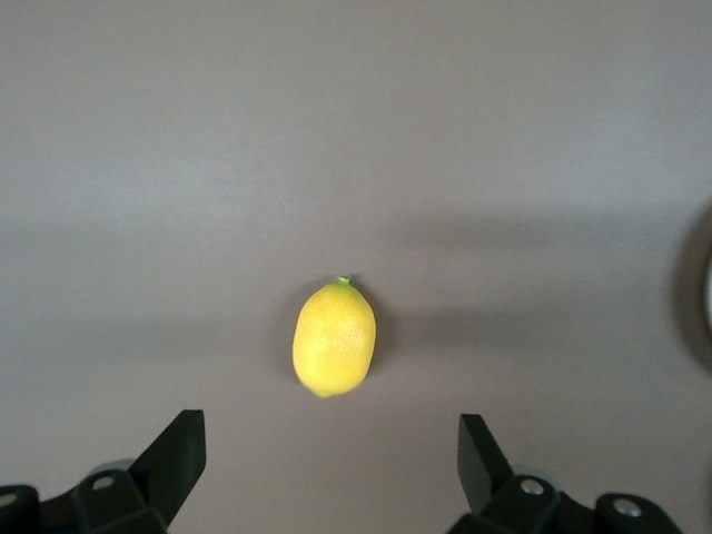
Find the true width of the lemon. (Unit: cm) Don't use digits.
=> six centimetres
How long do you think the lemon is? (Unit: cm) Don't use digits.
=> nine centimetres
If I'm looking through this camera, how far away is the lemon? (Unit: cm) Don't use digits.
=> thirty-one centimetres
